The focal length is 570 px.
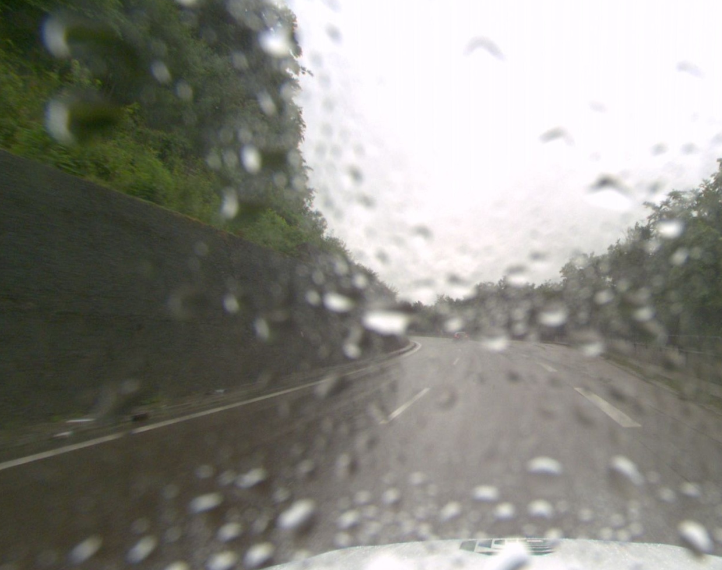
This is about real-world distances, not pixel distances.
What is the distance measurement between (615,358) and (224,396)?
17.6 metres

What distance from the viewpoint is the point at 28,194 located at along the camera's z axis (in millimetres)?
12447

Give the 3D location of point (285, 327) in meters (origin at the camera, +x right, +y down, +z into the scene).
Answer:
(-2.57, 1.65, 22.69)

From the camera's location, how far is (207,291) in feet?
58.1

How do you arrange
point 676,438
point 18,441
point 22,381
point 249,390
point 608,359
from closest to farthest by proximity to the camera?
point 676,438, point 18,441, point 22,381, point 249,390, point 608,359

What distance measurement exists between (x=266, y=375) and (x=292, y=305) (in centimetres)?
525

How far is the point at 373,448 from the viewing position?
7.23 meters

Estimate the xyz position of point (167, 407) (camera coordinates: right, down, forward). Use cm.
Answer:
(-369, 250, 1258)

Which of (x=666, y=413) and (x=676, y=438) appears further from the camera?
(x=666, y=413)

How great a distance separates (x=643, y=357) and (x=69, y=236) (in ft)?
63.2

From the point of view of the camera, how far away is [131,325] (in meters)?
13.8

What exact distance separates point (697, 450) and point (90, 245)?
12369 mm

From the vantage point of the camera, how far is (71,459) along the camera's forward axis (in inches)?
303

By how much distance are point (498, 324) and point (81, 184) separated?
6255 centimetres

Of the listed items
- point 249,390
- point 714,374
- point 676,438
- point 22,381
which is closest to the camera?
point 676,438

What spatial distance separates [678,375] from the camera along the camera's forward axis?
41.9 feet

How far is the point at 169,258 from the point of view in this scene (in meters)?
16.5

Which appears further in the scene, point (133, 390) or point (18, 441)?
point (133, 390)

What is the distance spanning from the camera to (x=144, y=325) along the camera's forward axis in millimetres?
14267

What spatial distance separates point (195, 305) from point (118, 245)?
8.98 ft

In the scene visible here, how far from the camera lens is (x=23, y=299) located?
11.3 meters

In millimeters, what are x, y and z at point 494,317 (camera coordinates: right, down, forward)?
(17708, 4207, 71632)

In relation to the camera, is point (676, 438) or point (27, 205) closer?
point (676, 438)
